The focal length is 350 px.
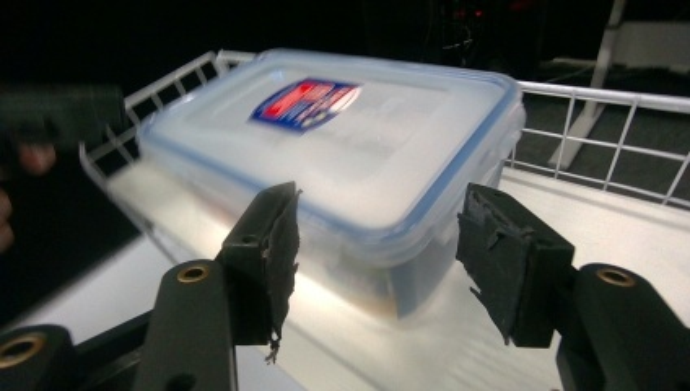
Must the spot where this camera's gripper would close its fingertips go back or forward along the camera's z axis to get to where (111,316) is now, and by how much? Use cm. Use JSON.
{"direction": "forward", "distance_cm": 33.0}

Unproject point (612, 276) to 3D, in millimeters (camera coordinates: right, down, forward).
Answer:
(51, 15, 67)

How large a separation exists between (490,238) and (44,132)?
0.689 feet

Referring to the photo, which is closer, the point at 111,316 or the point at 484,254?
the point at 484,254

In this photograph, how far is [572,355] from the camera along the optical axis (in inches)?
2.65

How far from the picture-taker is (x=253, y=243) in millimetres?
72

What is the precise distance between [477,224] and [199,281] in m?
0.07

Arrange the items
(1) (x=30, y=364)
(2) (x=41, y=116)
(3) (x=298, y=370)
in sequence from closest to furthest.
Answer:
(1) (x=30, y=364)
(2) (x=41, y=116)
(3) (x=298, y=370)

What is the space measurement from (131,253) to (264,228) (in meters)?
0.54

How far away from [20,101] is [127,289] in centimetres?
37.1

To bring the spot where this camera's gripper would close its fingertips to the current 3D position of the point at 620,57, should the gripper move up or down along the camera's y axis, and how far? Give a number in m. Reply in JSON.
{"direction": "up", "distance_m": 0.526}

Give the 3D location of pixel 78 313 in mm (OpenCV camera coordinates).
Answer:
(-344, 152, 455)

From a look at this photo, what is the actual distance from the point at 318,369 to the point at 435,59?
4.648ft

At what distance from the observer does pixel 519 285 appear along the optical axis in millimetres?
76

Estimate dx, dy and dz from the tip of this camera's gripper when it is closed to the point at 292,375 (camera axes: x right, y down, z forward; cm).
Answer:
(-5.9, 16.4, 22.6)

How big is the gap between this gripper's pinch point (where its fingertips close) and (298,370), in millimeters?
283

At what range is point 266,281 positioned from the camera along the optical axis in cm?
7.4

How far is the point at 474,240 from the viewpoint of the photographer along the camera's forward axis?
0.319ft

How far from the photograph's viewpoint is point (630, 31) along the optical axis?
125.5 centimetres

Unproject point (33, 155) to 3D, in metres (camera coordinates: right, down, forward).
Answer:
(-0.187, -0.025, 0.211)

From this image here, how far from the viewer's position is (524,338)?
7.9 cm

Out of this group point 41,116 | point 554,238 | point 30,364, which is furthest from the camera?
point 41,116

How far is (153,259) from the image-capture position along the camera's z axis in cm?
50.1

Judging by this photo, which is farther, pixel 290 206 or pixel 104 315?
pixel 104 315

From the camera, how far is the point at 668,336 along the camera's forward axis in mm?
53

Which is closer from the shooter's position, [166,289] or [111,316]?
[166,289]

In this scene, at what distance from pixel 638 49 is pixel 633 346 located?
66.85 inches
